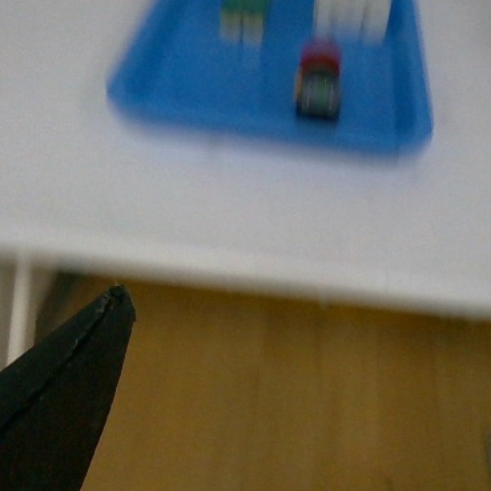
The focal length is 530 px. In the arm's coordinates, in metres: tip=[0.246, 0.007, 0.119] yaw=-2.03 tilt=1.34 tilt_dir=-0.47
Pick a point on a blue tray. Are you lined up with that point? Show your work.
Blue tray: pixel (184, 79)
Where the gripper would land if it went straight down: below the image
Offset right in the image ~ -0.090 m
Offset up in the image ~ 0.357 m
Image right, in the arm's axes = (cos(yaw), sin(yaw)) = (cos(-2.03), sin(-2.03)) = (-0.443, -0.896)
Image up, in the arm's axes = (-sin(yaw), cos(yaw)) = (0.896, -0.443)
Move = offset right * image right + offset up * image up = -0.090 * (-0.443, -0.896) + 0.357 * (0.896, -0.443) = (0.360, -0.078) m
New position = tip + move = (0.246, 0.007) + (0.360, -0.078) = (0.606, -0.071) m
Distance to move = sqrt(0.360**2 + (-0.078)**2) = 0.368 m
Lined up (within 0.02 m)? 0.368 >= 0.02, so no
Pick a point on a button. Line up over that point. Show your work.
Button: pixel (318, 85)
Where the gripper would land if it went straight down: below the image
Offset right in the image ~ 0.027 m
Offset up in the image ~ 0.312 m
Image right, in the arm's axes = (cos(yaw), sin(yaw)) = (cos(-2.03), sin(-2.03)) = (-0.443, -0.896)
Image up, in the arm's axes = (-sin(yaw), cos(yaw)) = (0.896, -0.443)
Move = offset right * image right + offset up * image up = 0.027 * (-0.443, -0.896) + 0.312 * (0.896, -0.443) = (0.268, -0.162) m
New position = tip + move = (0.246, 0.007) + (0.268, -0.162) = (0.514, -0.155) m
Distance to move = sqrt(0.268**2 + (-0.162)**2) = 0.313 m
Lined up to begin with (within 0.02 m)? 0.313 >= 0.02, so no
